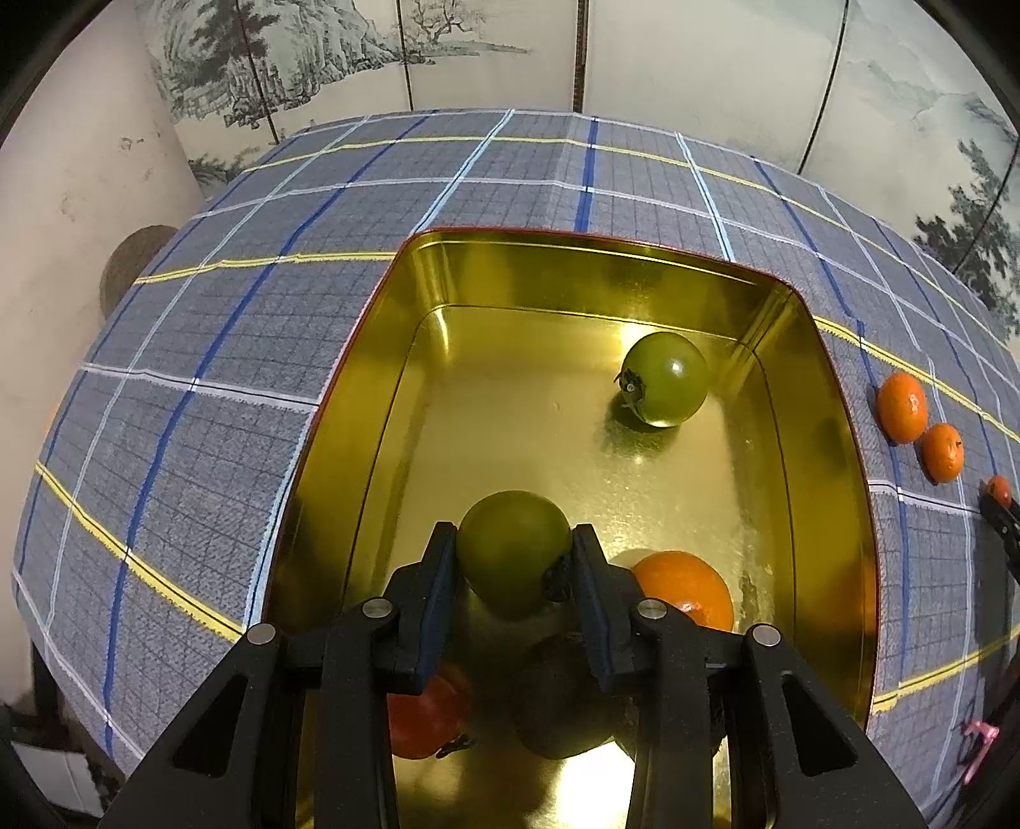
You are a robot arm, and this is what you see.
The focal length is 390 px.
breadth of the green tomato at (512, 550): 2.9 centimetres
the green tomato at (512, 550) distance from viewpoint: 10.2 centimetres
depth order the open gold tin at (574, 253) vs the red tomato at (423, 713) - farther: The open gold tin
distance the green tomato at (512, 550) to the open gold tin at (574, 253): 12.0 centimetres
